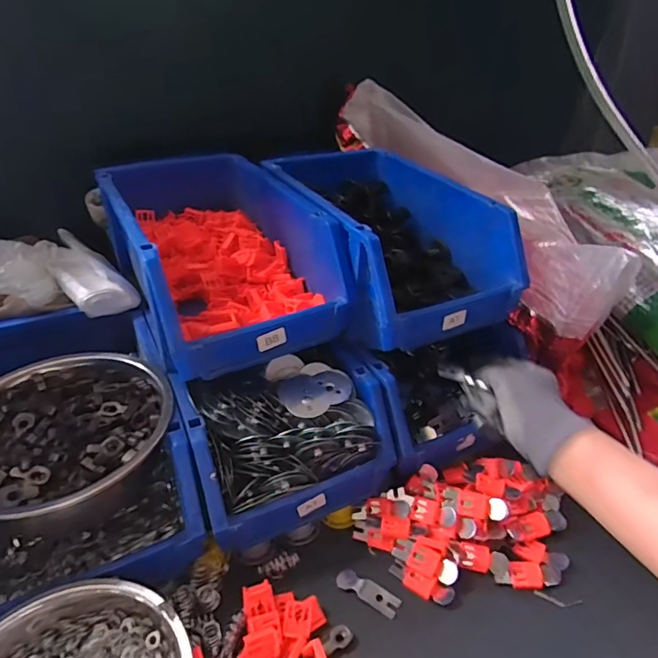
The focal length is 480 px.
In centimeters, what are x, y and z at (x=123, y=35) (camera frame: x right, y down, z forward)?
(-48.3, -68.9, 112.9)

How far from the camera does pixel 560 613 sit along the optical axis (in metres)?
0.464

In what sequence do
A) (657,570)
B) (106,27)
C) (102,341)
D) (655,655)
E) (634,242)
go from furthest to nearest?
(106,27)
(634,242)
(102,341)
(655,655)
(657,570)

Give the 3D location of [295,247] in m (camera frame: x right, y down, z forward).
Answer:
(-0.043, -0.106, 0.627)

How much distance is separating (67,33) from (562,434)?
128.9 centimetres

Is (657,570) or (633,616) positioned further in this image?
(633,616)

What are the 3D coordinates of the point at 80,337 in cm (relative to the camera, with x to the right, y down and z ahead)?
(-31.7, 1.0, 61.4)

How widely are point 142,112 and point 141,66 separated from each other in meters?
0.101

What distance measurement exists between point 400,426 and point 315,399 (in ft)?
0.322

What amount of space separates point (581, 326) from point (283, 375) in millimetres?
355

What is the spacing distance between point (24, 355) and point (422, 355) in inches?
20.12

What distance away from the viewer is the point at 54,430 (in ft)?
1.537

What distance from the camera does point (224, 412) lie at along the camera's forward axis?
1.620 ft

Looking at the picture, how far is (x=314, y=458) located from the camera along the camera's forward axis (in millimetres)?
488

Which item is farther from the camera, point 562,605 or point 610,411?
point 610,411

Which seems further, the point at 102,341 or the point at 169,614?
the point at 102,341

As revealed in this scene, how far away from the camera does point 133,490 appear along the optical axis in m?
0.520

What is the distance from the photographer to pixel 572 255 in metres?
0.556

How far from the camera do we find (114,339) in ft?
2.040

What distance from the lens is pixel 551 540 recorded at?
531mm

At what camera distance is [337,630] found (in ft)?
1.438

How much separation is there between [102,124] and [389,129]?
0.718 metres

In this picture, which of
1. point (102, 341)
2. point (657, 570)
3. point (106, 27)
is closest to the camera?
point (657, 570)
